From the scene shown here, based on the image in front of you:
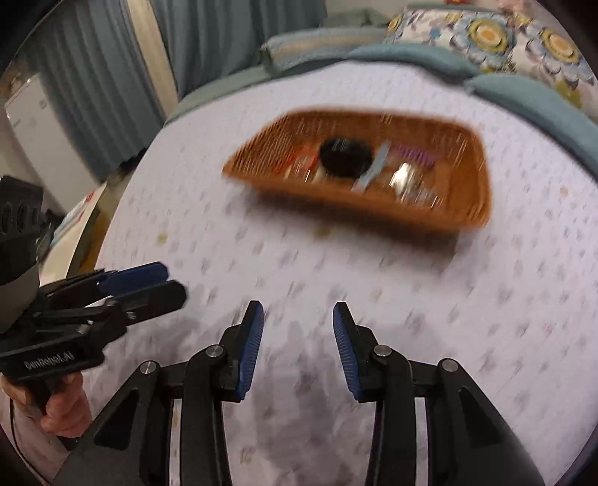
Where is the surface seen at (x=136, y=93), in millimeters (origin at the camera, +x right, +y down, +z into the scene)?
(-1467, -1416, 1319)

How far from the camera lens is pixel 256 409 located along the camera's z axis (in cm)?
13.6

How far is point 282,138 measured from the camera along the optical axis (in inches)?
12.50

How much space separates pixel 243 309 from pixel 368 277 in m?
0.112

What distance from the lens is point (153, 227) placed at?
30.3cm

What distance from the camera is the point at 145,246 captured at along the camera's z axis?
0.279 meters

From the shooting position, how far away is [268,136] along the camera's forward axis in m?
0.300

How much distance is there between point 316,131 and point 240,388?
351mm

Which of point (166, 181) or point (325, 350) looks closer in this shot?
point (325, 350)

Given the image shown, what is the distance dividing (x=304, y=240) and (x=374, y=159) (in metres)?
0.119

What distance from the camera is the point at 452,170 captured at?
228 millimetres

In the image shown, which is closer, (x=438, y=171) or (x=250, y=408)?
(x=250, y=408)

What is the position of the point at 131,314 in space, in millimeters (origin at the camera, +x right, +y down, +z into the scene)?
(-90, 35, 97)

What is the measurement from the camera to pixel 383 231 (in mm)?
217

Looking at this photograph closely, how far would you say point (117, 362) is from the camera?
0.561ft

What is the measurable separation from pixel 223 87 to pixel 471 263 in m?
1.628

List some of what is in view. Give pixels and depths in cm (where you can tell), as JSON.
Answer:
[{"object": "purple coil band", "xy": [417, 155]}, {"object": "light blue clip", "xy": [376, 166], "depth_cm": 22.9}, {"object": "black watch", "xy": [346, 157], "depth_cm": 22.7}]

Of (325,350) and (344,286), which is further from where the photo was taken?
(344,286)
